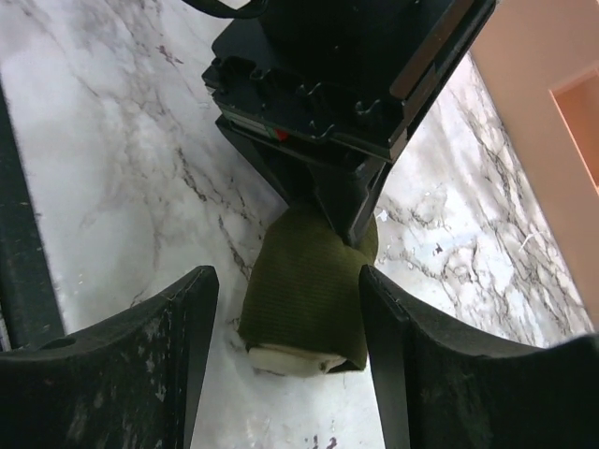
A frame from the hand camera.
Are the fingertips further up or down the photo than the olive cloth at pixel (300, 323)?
up
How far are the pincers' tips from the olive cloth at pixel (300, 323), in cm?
approx 2.0 centimeters
